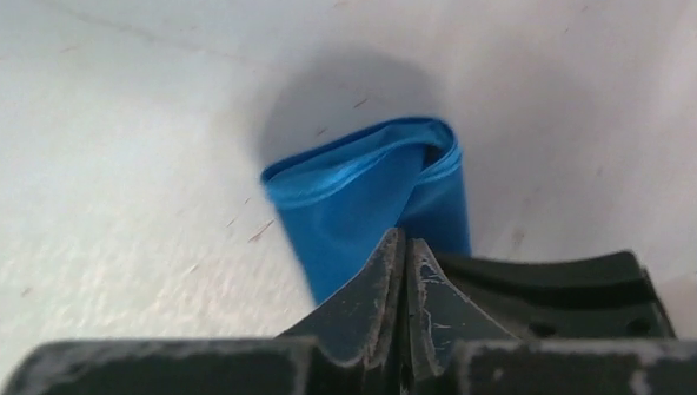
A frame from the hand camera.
<question>Report the depth value at the spot at pixel (570,269). Report lengths in m.</question>
<answer>It's roughly 0.204 meters from the lens.</answer>
<question>If I drew a straight line from the spot at pixel (338,189) to the spot at pixel (570,269), how long would it be (m)?</question>
<answer>Somewhere around 0.106 meters.</answer>
<question>Does the spot at pixel (244,184) or the spot at pixel (418,311) sit farther from the camera?</question>
<answer>The spot at pixel (244,184) is more distant.</answer>
<question>Which one is more in the foreground, the spot at pixel (486,190) or the spot at pixel (30,151)?</question>
<answer>That's the spot at pixel (30,151).</answer>
<question>Does the spot at pixel (338,189) fall at a range of less than 0.34 meters from the camera? Reply YES or NO.</question>
<answer>YES</answer>
<question>Along the viewing direction, how far away is the spot at pixel (11,64) (m)?</question>
<answer>Approximately 0.142 meters.</answer>
